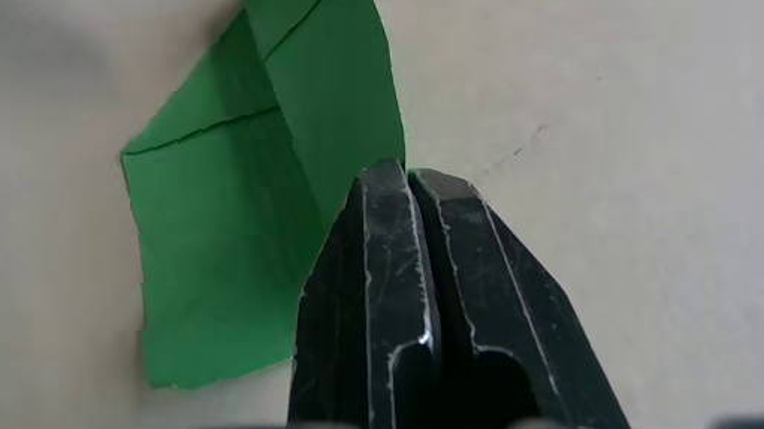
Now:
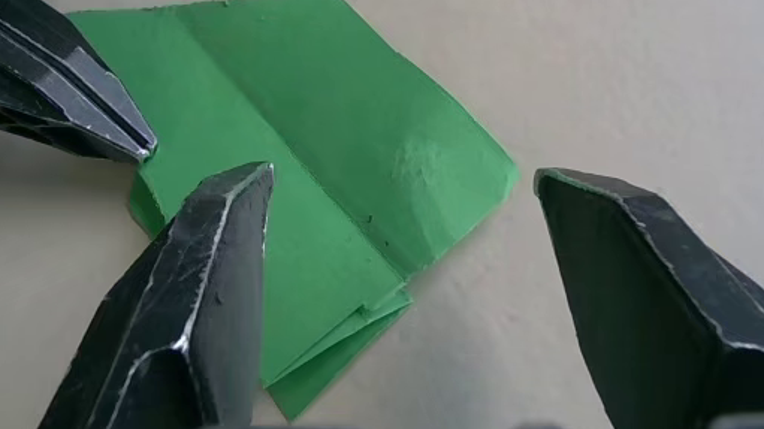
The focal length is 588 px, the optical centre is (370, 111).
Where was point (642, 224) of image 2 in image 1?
on the gripper
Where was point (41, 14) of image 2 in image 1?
moved
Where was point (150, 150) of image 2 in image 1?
moved
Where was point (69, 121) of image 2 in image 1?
moved
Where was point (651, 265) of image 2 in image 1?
on the gripper
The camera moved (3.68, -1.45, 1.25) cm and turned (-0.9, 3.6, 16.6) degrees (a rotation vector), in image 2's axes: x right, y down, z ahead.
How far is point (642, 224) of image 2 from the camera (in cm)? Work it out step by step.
In image 1: it moves with the camera, so can't triangulate
Depth ≈ 7.3 cm
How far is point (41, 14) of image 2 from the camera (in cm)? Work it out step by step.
In image 1: it moved, so can't triangulate
Depth ≈ 16.0 cm
